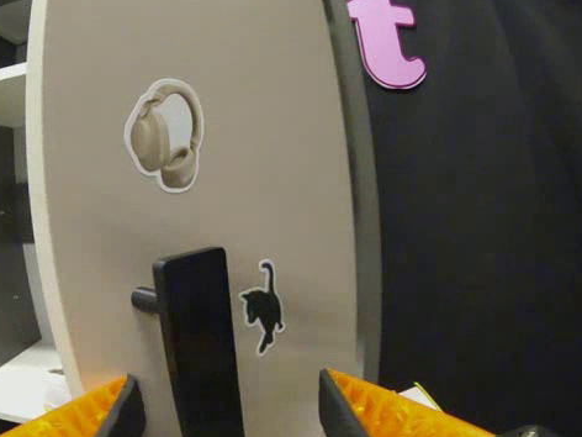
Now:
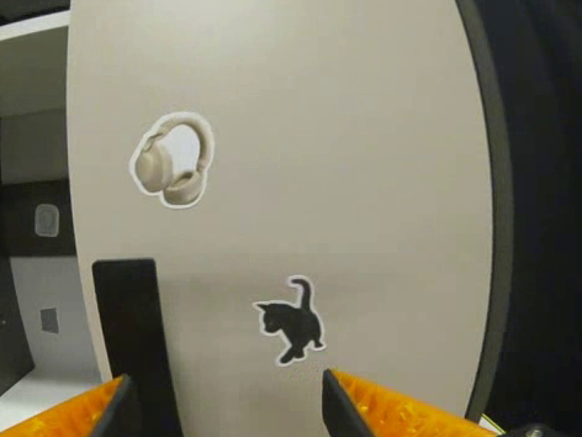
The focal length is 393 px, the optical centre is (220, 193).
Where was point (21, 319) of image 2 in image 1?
[30, 294]
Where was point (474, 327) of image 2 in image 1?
[353, 292]
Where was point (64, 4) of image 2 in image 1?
hidden
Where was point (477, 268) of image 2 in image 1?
[350, 244]
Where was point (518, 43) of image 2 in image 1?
[487, 46]
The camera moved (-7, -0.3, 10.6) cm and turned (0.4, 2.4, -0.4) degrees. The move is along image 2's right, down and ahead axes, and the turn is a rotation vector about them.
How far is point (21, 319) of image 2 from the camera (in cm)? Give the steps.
Same point in image 1: (30, 294)
Lens distortion: too large to triangulate
Depth: about 54.6 cm
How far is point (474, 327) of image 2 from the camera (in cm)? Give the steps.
Same point in image 1: (353, 292)
Lens distortion: too large to triangulate
Depth: about 20.8 cm
